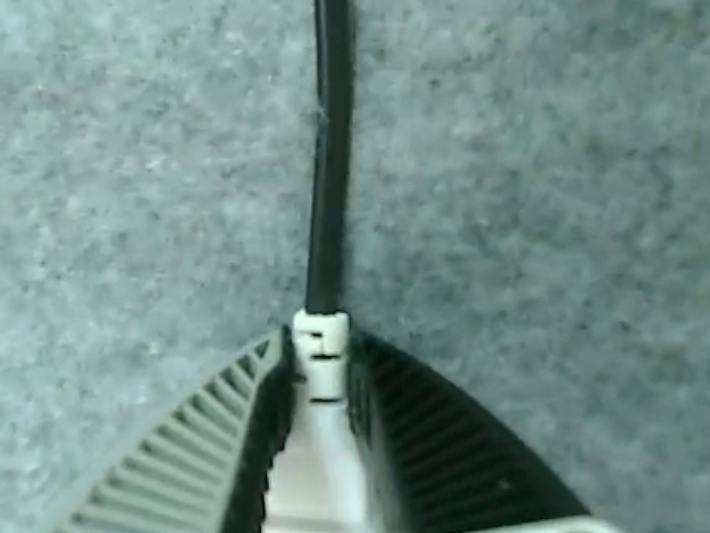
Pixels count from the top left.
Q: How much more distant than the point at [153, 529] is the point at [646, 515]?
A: 3.5 cm
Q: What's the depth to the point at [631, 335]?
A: 11.0 cm
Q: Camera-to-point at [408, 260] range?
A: 10.9 cm
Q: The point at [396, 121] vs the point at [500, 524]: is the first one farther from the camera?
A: yes
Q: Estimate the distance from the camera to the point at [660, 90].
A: 10.1 cm
